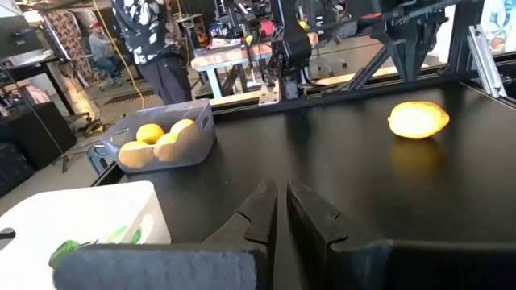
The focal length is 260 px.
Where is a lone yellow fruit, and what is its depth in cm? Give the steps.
Pixel: (418, 120)
Edges: (418, 101), (418, 138)
Size in the image = 138 − 101 = 37 px
Real size ≈ 5.7 cm
Depth = focal length × real size ÷ size in the image = 260 × 5.7 ÷ 37 = 40.1 cm
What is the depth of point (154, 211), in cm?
29.7
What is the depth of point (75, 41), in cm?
391.1
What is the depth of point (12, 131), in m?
2.55
